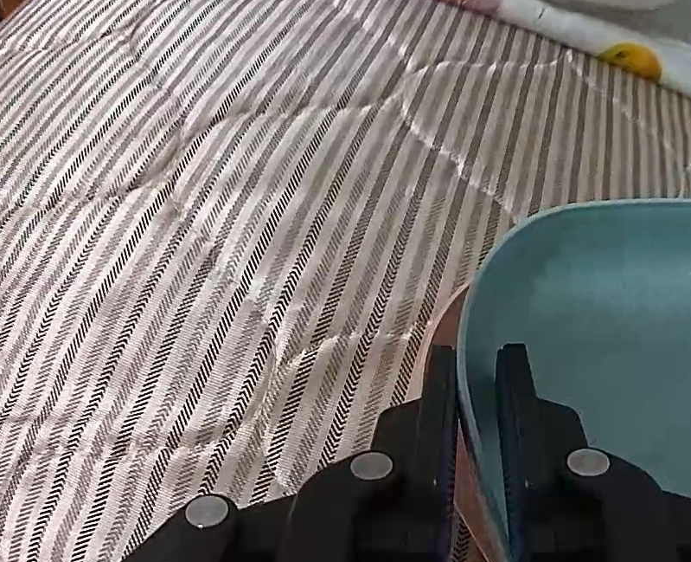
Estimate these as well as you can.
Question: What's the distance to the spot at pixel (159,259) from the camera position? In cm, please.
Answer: 18.8

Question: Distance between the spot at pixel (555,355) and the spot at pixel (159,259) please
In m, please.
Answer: 0.140

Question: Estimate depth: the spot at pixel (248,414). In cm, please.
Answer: 16.6

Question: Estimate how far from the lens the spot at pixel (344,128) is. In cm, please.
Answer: 22.3

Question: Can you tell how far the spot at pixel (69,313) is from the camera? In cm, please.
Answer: 17.5

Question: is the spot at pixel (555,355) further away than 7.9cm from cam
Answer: Yes

